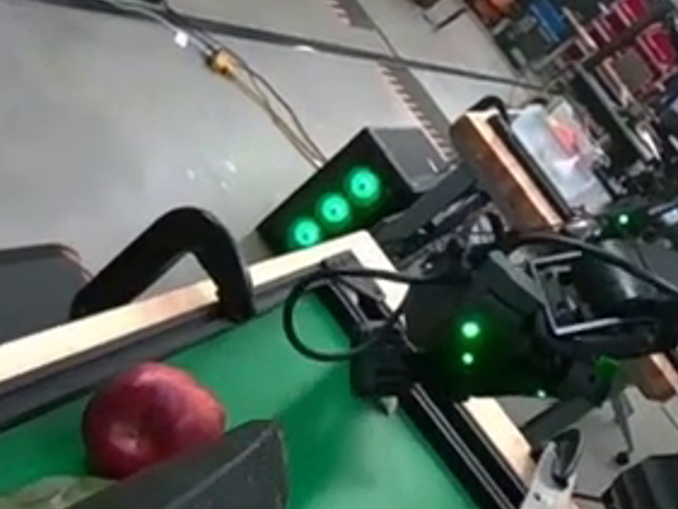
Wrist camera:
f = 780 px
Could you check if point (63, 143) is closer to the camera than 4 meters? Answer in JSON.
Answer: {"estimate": true}
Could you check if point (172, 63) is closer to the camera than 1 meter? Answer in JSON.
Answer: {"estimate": false}
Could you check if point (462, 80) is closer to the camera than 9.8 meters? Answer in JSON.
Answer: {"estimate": true}
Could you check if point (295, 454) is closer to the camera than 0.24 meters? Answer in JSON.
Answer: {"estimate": false}
